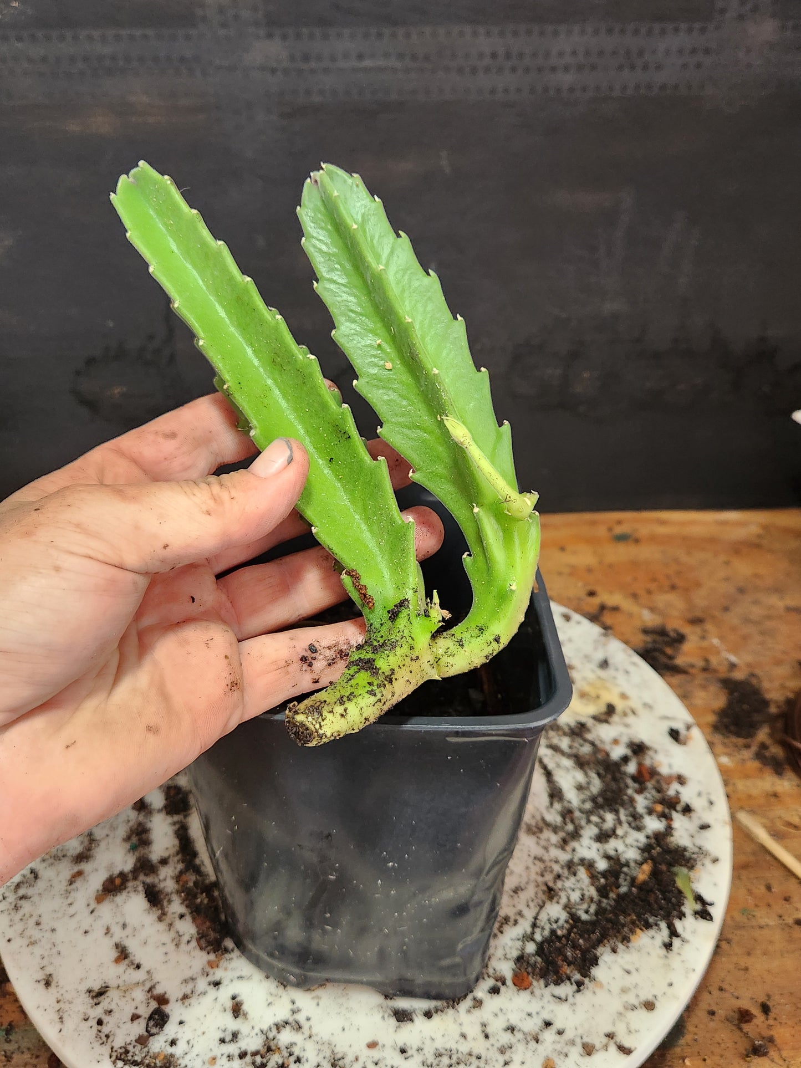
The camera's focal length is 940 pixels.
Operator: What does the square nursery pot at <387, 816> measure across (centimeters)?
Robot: 8.1
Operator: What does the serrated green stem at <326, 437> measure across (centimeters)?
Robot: 2.4
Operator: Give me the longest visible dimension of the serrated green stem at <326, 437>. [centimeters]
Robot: 15.0
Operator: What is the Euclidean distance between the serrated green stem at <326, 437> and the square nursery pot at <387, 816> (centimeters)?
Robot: 9.9
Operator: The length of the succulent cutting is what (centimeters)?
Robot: 15.3
